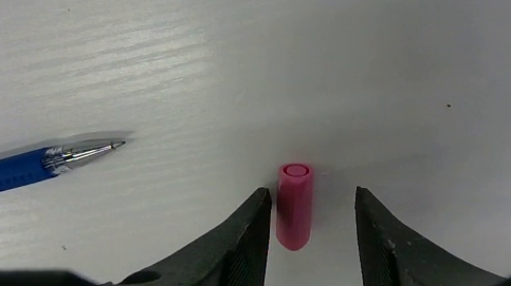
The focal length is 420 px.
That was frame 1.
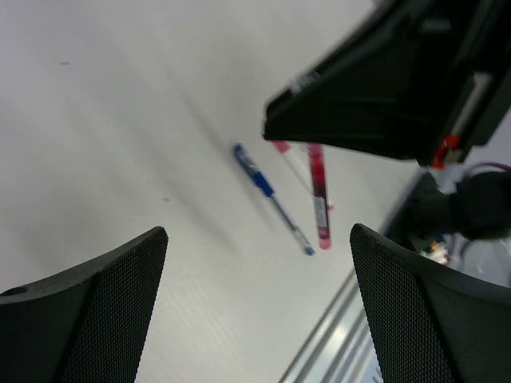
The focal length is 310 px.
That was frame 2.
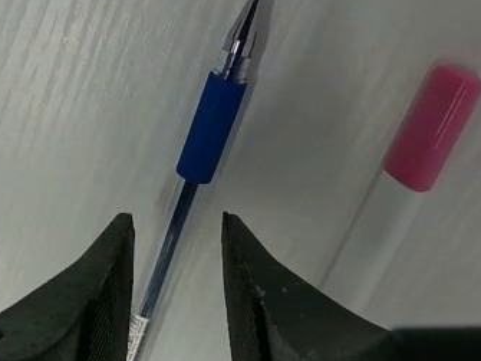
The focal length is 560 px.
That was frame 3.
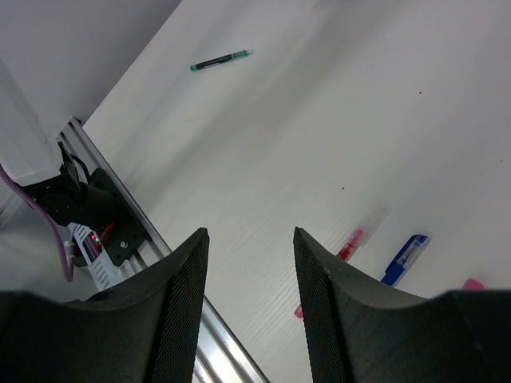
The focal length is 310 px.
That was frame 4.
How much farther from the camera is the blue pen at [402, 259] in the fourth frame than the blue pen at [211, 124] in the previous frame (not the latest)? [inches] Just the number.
5.7
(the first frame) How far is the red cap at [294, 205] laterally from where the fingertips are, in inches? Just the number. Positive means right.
-0.2
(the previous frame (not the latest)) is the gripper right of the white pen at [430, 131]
no
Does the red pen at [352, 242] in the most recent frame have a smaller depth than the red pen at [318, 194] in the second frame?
no
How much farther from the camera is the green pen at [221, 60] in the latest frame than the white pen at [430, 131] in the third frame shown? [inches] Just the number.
14.9
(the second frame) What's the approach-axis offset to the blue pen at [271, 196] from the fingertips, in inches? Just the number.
5.4
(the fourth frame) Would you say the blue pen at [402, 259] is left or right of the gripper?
right
